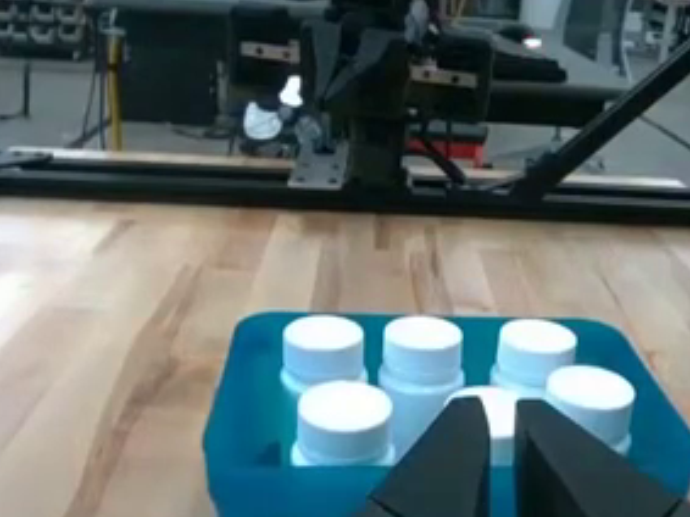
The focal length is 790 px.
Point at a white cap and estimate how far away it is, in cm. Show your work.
Location: (345, 408)
Edges: (298, 423), (388, 423)
Apparent span = 388 − 298 = 90 px
True span ≈ 3.3 cm
Depth = focal length × true span / apparent span = 790 × 3.3 / 90 = 29.0 cm
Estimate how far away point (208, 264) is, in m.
0.64
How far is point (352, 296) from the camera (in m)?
0.60
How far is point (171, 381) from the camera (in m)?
0.48
